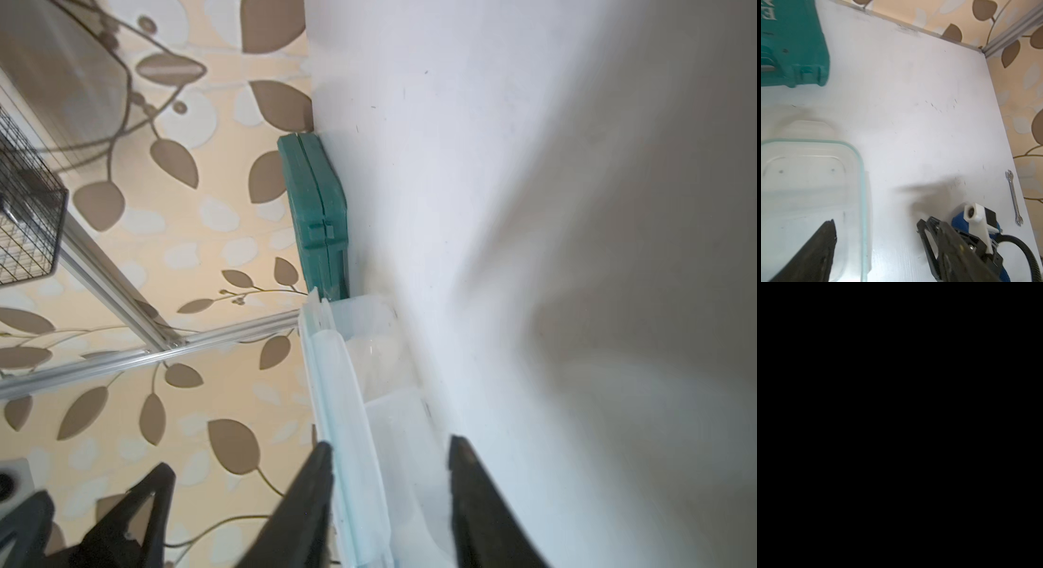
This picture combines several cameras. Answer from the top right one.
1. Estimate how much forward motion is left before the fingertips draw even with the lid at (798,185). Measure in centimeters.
about 12.4 centimeters
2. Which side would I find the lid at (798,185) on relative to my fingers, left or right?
left
